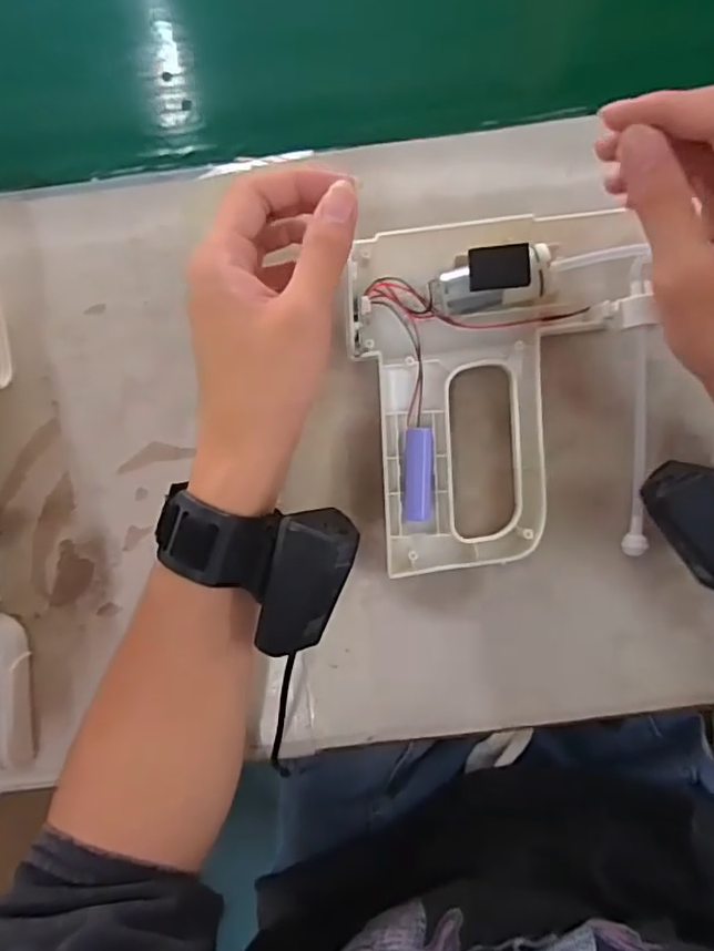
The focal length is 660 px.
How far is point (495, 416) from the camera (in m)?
0.328
